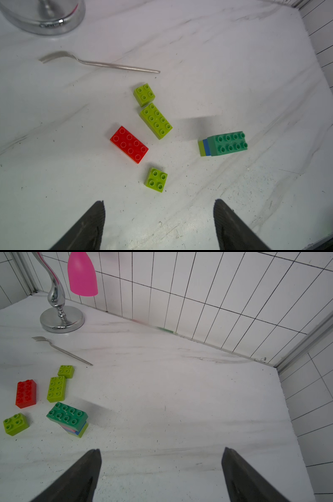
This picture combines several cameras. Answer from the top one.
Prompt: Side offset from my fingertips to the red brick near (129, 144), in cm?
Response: left 5

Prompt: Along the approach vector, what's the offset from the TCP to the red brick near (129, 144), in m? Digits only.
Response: 0.15

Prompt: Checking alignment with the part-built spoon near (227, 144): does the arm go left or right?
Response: right

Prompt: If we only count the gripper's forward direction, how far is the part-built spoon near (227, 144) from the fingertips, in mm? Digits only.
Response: 146

